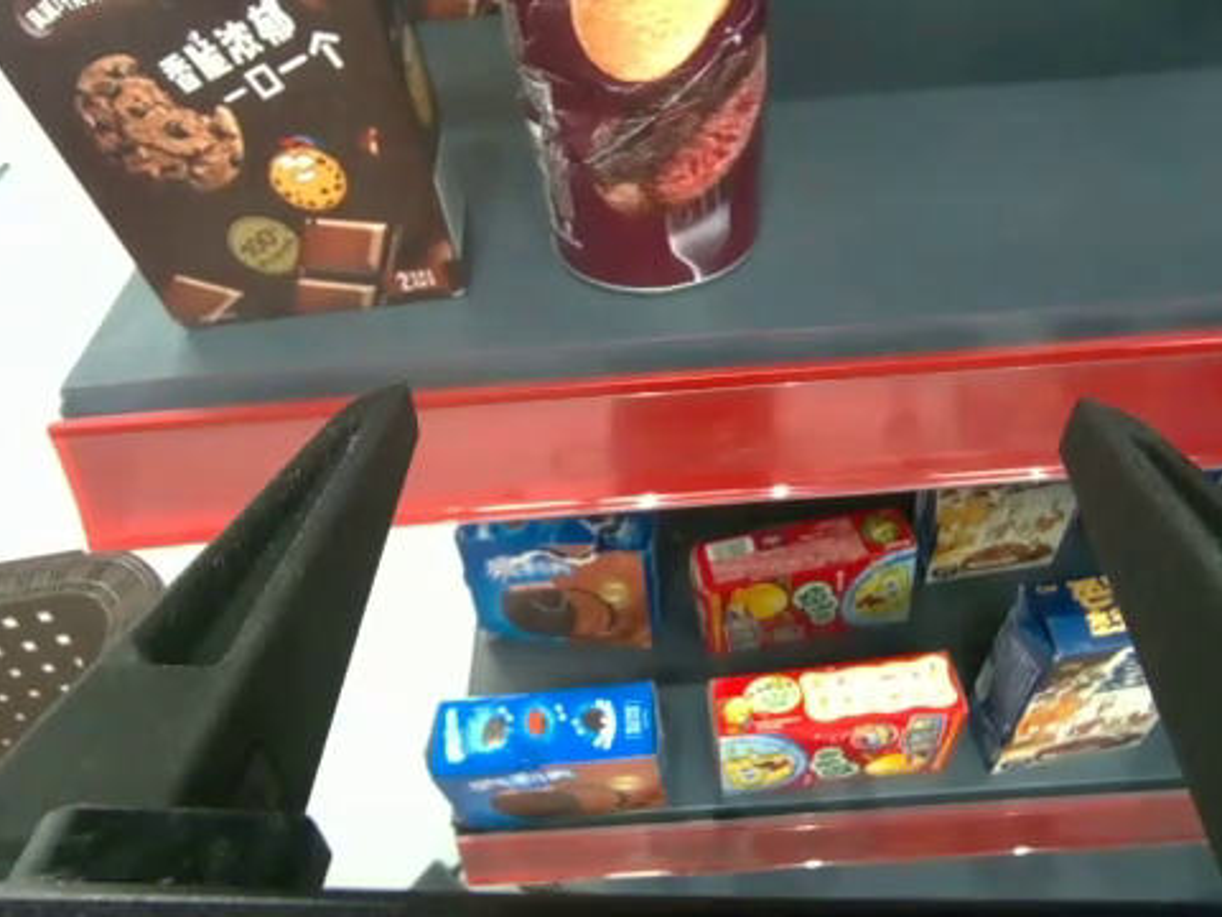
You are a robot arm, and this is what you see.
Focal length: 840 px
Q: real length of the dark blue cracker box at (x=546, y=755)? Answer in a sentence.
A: I'd say 0.136 m.
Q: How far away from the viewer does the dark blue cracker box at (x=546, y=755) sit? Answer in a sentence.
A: It's roughly 0.493 m from the lens.
